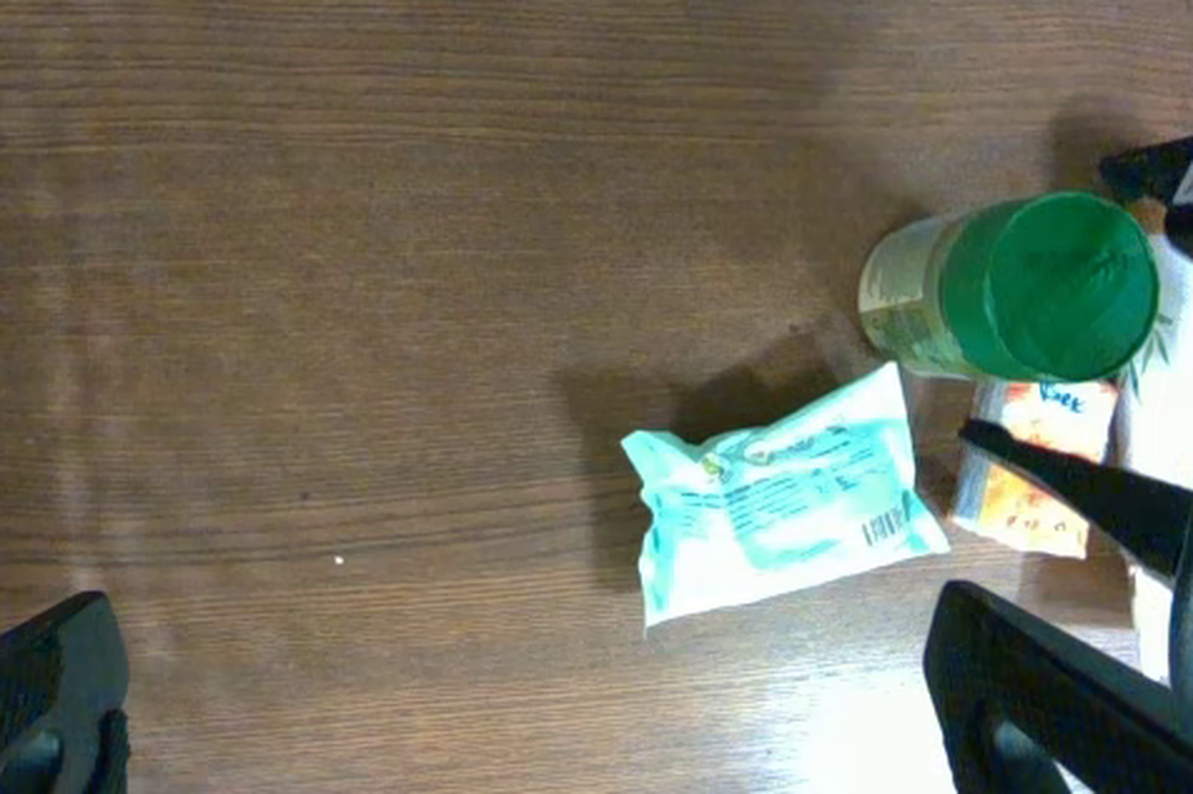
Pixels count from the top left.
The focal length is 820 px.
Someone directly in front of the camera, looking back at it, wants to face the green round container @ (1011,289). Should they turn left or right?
Left
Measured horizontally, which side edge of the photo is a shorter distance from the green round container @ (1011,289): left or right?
Right
